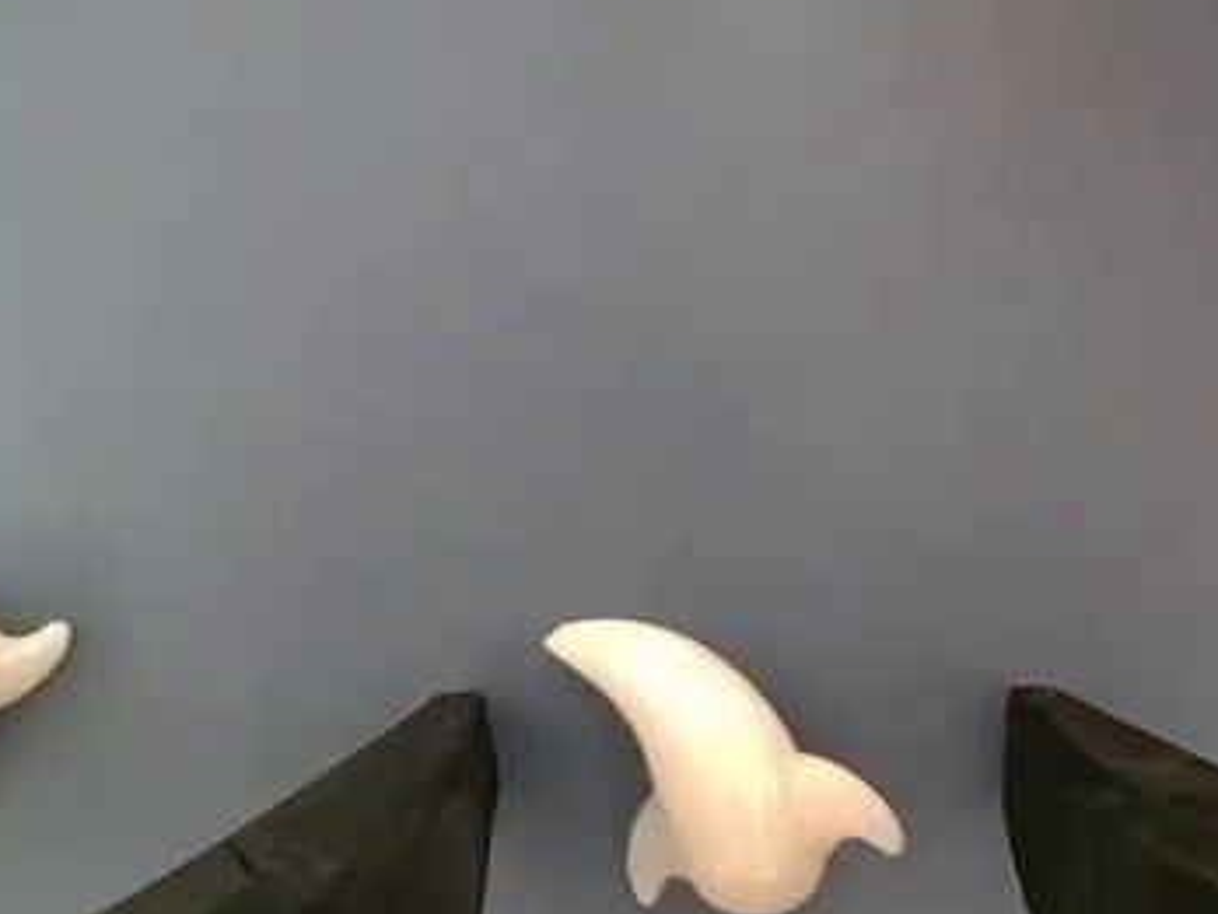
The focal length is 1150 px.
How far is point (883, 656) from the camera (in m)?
0.106
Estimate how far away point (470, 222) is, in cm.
9.9
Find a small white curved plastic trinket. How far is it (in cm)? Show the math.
Pixel: (750, 814)
Edge pixels: (690, 643), (785, 911)
Span in pixels = sqrt((785 - 690)^2 + (911 - 643)^2) = 284 px
Real span ≈ 2.5 cm
Depth = focal length * real span / span in pixels = 1150 * 2.5 / 284 = 10.1 cm
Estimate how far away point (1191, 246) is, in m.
0.101
